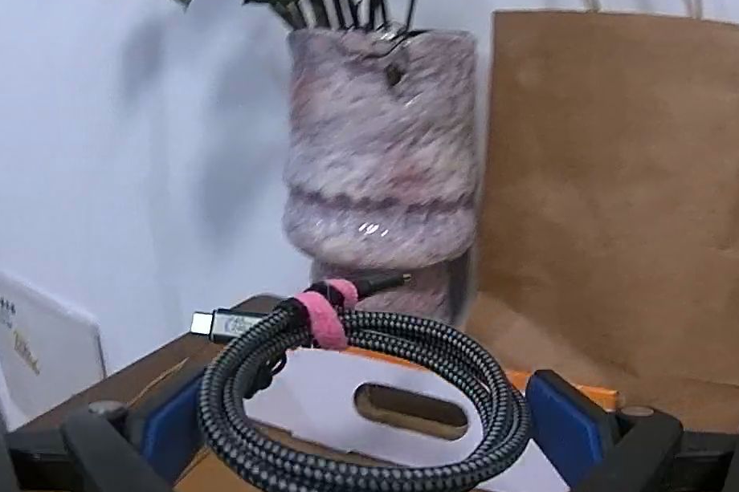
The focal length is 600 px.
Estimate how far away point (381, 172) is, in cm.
34.9
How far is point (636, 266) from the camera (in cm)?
33.6
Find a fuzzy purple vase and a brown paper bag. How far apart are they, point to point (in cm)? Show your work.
Fuzzy purple vase: pixel (381, 169), depth ~ 34.9 cm
Brown paper bag: pixel (636, 202), depth ~ 33.2 cm
Gap across the image ~ 15.3 cm
Depth gap = 34.9 - 33.2 = 1.7 cm
Total distance = sqrt(gap across the image**2 + depth gap**2) = sqrt(15.3**2 + 1.7**2) = 15.4 cm
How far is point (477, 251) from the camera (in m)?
0.440
